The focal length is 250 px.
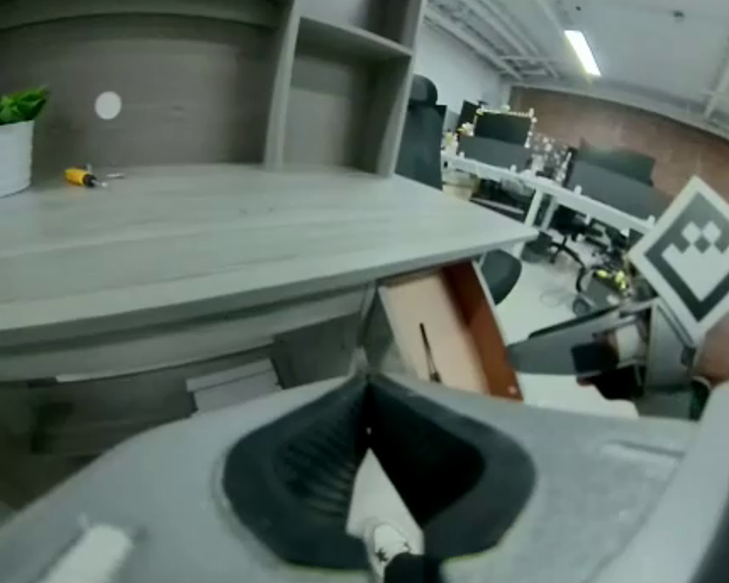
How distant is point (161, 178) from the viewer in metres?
0.28

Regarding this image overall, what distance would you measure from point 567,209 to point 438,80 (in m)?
2.67

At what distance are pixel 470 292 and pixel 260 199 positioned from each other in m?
0.33

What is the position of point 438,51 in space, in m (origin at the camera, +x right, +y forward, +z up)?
(1.133, 2.713, 3.473)

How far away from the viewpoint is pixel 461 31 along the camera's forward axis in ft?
7.78

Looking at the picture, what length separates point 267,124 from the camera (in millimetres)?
375

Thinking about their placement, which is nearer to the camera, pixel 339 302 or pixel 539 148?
pixel 339 302

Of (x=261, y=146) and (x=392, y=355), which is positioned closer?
(x=392, y=355)

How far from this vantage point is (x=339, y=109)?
49.0 centimetres

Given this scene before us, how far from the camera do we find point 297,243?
0.19m

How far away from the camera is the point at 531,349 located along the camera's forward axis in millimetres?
187

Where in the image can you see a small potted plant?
[2, 133]

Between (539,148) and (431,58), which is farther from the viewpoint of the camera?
(431,58)

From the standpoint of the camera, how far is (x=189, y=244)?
0.15 metres

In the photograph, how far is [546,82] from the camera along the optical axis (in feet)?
10.07

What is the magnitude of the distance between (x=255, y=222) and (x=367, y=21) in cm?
57.8

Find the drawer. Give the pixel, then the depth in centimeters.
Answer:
[450, 327], 38.4 centimeters

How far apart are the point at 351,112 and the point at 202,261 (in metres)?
0.55

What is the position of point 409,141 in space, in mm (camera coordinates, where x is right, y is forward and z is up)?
(192, 941, 618)
